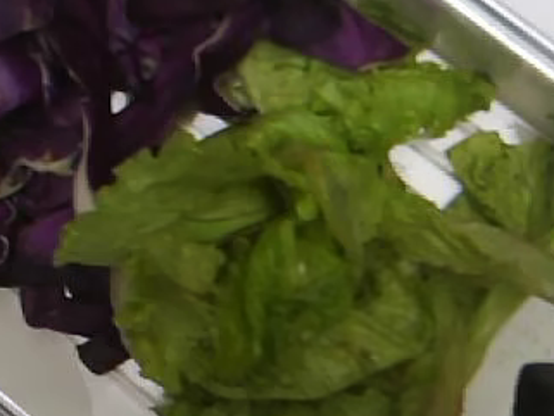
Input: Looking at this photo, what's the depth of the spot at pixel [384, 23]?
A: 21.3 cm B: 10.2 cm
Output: A: 21.3 cm
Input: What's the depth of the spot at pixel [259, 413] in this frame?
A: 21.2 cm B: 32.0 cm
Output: A: 21.2 cm
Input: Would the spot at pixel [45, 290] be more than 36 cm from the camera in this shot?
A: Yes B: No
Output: B: No
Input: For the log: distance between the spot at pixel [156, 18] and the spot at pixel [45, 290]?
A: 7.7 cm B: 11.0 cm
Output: A: 7.7 cm
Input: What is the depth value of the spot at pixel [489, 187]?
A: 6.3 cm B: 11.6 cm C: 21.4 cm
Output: C: 21.4 cm
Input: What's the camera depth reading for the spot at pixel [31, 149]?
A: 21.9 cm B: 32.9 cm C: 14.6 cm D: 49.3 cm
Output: A: 21.9 cm
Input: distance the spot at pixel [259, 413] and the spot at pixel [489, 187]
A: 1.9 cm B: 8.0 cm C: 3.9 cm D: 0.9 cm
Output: B: 8.0 cm
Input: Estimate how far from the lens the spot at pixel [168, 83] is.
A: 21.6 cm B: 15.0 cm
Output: A: 21.6 cm
